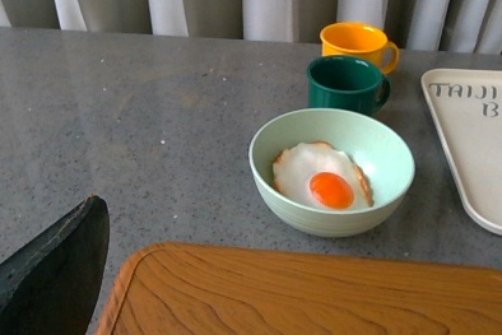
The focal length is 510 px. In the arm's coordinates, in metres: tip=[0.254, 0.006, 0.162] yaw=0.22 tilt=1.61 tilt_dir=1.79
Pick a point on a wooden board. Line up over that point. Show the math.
Wooden board: pixel (205, 324)
Going straight down, the gripper lands: below the picture
Error right in the picture: about -0.039 m
Error up in the picture: about 0.143 m
Picture right, in the arm's axes = (cos(yaw), sin(yaw)) = (cos(0.22), sin(0.22)) = (0.976, 0.218)
Picture up, in the arm's axes = (-sin(yaw), cos(yaw)) = (-0.218, 0.976)
Move = error right * picture right + error up * picture up = -0.039 * (0.976, 0.218) + 0.143 * (-0.218, 0.976) = (-0.069, 0.131) m
Target = tip + move = (0.254, 0.006) + (-0.069, 0.131) = (0.185, 0.137) m
Distance to move = sqrt((-0.069)^2 + 0.131^2) = 0.148 m
Lined up before the move (within 0.02 m)? 0.148 >= 0.02, so no
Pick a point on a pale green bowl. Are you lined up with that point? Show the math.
Pale green bowl: pixel (381, 152)
Going straight down, the gripper lands: below the picture
Error right in the picture: about 0.099 m
Error up in the picture: about 0.289 m
Picture right, in the arm's axes = (cos(yaw), sin(yaw)) = (cos(0.22), sin(0.22)) = (0.976, 0.218)
Picture up, in the arm's axes = (-sin(yaw), cos(yaw)) = (-0.218, 0.976)
Move = error right * picture right + error up * picture up = 0.099 * (0.976, 0.218) + 0.289 * (-0.218, 0.976) = (0.034, 0.304) m
Target = tip + move = (0.254, 0.006) + (0.034, 0.304) = (0.288, 0.310) m
Distance to move = sqrt(0.034^2 + 0.304^2) = 0.306 m
Lined up (within 0.02 m)? 0.306 >= 0.02, so no
